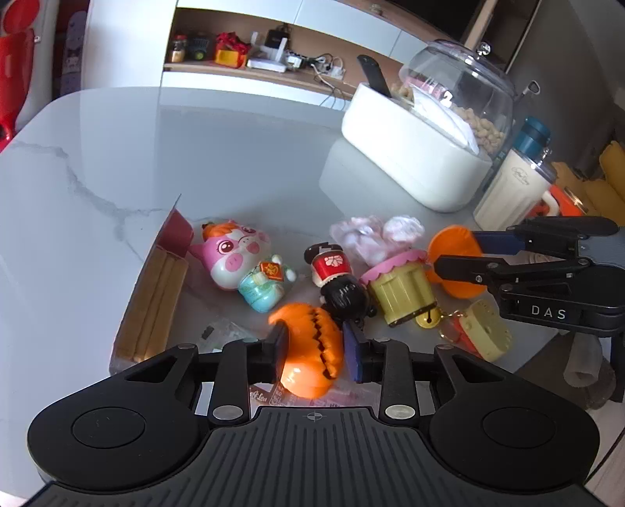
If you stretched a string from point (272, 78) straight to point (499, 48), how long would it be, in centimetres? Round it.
~158 centimetres
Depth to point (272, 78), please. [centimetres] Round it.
118 centimetres, roughly.
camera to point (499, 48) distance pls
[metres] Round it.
It's 1.30 metres away.
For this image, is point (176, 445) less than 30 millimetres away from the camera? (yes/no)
No.
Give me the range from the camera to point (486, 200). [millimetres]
The camera is 380 millimetres from point (486, 200).
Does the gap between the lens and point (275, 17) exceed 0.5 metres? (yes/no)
Yes.
